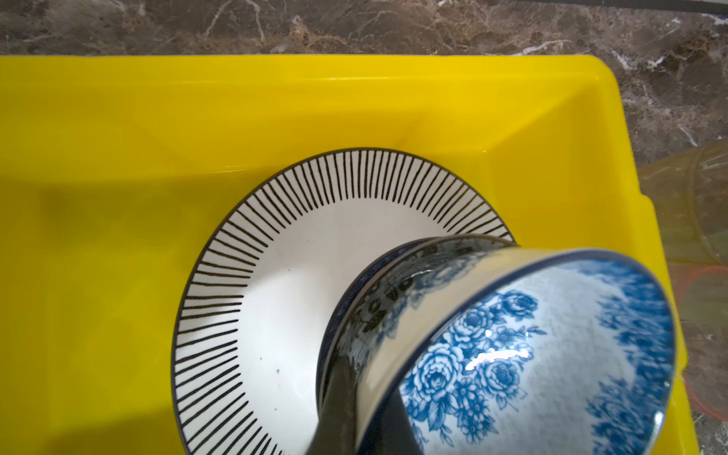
closest to cam between the blue-floral bowl at 532,355 and the striped-rim plate at 283,276?
(A) the blue-floral bowl
(B) the striped-rim plate

A

Estimate depth: the spot at pixel 565,195.
(A) 9.9 inches
(B) 3.0 inches
(C) 4.4 inches
(D) 6.6 inches

D

Is the distance from the camera to the spot at pixel 502,230 greater than the distance to the spot at pixel 349,415?
(A) Yes
(B) No

A

Say the depth of the spot at pixel 328,261.
(A) 1.8 inches
(B) 0.9 inches
(C) 3.4 inches
(D) 6.4 inches

D

How far does the camera sit from the spot at pixel 313,333?
(A) 4.1 inches
(B) 6.3 inches

B

